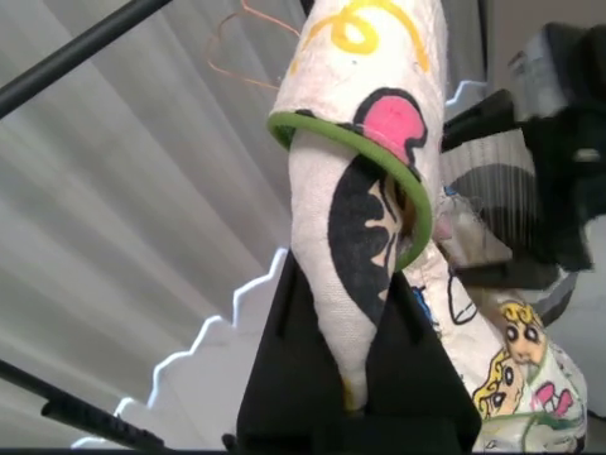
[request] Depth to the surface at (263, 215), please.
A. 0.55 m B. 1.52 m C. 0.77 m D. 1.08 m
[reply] B. 1.52 m
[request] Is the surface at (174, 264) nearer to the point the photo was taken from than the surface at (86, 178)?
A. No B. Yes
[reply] A. No
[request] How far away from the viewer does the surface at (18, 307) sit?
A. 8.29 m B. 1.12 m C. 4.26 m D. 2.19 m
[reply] B. 1.12 m
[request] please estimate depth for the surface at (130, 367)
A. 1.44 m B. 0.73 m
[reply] A. 1.44 m
